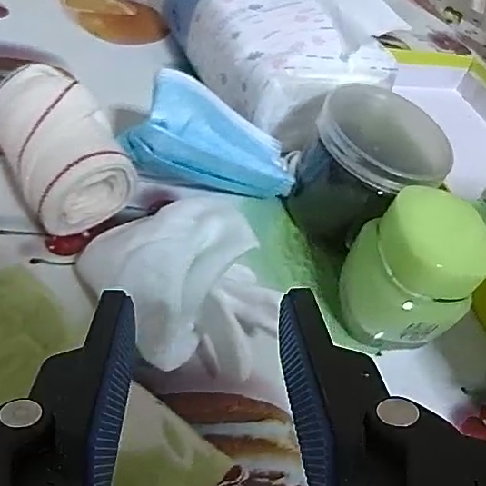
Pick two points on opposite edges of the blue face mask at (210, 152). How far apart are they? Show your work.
Real size: about 3.9 cm
Edges: (191, 185), (235, 112)
Size in the image = sqrt((235 - 191)^2 + (185 - 112)^2) = 85 px
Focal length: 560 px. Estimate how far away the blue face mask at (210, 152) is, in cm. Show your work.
Depth = focal length * real size / size in the image = 560 * 3.9 / 85 = 25.7 cm
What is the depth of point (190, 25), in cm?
33.2
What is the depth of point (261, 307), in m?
0.197
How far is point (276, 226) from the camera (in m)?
0.273
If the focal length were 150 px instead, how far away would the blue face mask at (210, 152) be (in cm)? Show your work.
Depth = focal length * real size / size in the image = 150 * 3.9 / 85 = 6.9 cm
